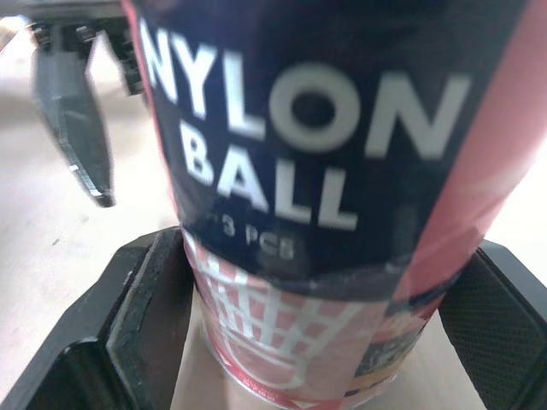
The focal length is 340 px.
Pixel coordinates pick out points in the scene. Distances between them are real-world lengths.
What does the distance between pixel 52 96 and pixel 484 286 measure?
12.3 cm

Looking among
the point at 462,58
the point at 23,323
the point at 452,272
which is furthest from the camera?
the point at 23,323

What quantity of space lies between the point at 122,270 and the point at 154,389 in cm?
2.3

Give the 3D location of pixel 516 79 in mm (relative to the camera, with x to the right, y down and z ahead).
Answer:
(27, -14, 37)

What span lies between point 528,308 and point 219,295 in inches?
2.17

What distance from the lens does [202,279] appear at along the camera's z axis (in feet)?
0.22

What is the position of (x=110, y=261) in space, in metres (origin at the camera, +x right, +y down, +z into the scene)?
(-0.033, 0.011, 0.066)

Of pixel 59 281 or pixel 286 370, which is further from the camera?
pixel 59 281

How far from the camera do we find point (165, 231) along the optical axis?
77mm

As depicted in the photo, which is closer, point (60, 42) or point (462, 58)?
point (462, 58)

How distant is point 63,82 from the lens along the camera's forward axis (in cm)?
10.2

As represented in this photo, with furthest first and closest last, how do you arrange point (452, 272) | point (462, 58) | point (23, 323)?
point (23, 323)
point (452, 272)
point (462, 58)

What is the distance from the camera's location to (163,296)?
0.07m

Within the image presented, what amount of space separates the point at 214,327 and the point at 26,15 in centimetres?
11.8

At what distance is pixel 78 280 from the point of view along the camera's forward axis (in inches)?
4.26

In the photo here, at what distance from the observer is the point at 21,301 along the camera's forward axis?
10.2cm

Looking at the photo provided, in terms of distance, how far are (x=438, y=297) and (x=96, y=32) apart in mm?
139

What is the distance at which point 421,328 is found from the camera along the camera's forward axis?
0.07m

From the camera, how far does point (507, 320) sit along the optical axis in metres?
0.06

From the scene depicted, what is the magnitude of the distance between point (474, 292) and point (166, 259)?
0.07 meters

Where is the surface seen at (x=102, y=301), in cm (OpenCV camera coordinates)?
(-3.0, 1.7, 5.8)

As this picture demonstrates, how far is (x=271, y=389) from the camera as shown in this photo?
0.07 metres

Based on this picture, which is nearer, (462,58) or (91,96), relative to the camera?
(462,58)
